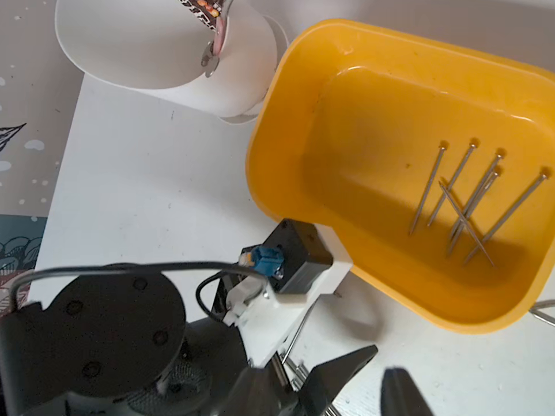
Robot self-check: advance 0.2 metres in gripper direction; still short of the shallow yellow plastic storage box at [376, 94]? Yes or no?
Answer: yes
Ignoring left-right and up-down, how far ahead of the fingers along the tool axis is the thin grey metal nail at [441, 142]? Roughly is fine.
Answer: Close to 0.24 metres.
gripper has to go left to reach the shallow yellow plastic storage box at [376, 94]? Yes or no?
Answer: no
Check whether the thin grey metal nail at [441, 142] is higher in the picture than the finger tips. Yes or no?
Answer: Yes.
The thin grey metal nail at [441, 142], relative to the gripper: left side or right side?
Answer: I'd say right.
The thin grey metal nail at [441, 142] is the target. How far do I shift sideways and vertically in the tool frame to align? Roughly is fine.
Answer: It's 0.10 metres right and 0.04 metres down in the gripper's frame.
